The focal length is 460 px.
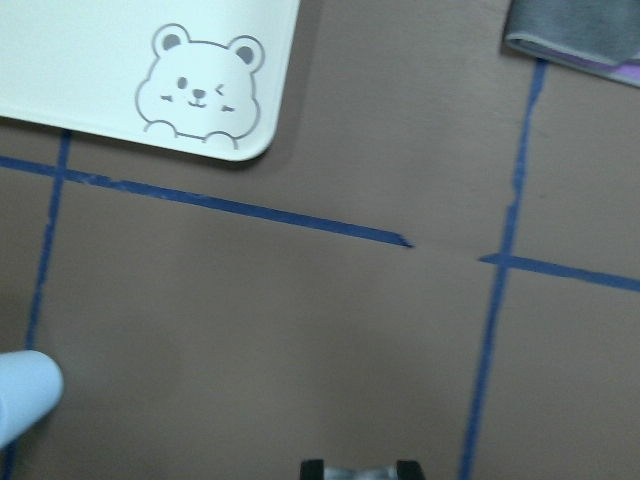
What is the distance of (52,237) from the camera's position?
16.53 inches

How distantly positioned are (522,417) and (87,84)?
1.553 ft

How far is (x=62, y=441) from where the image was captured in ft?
1.367

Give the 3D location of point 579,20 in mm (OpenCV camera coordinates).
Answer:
(205, -174, 366)

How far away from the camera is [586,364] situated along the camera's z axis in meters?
0.373

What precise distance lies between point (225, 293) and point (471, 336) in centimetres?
21.1

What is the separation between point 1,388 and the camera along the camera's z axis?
0.344m

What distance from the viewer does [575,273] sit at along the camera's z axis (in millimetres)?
375

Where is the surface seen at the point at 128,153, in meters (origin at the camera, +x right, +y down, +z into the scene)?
(-0.172, -0.076, 0.413)

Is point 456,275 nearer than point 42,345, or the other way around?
point 456,275

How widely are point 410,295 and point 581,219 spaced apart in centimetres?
15.1

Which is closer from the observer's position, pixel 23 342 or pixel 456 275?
pixel 456 275

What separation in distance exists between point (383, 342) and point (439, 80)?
22.5cm

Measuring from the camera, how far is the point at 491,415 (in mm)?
380

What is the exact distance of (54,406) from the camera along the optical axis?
418 mm

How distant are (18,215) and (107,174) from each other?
3.69 inches

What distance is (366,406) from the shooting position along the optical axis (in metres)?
0.390

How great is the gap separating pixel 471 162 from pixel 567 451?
24.8 cm

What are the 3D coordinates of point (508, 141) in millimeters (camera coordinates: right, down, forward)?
(154, -80, 381)

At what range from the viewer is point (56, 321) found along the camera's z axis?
419mm

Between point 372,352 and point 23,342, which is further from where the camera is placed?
point 23,342
